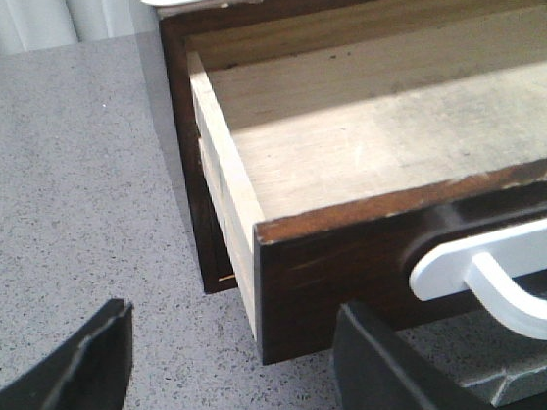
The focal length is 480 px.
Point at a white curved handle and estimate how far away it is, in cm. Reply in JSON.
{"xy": [488, 276], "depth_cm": 16.8}
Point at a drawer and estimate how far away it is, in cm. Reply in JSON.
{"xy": [330, 276], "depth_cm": 17.0}
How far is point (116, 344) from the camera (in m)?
0.097
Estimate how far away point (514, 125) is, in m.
0.304
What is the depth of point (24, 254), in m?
0.414
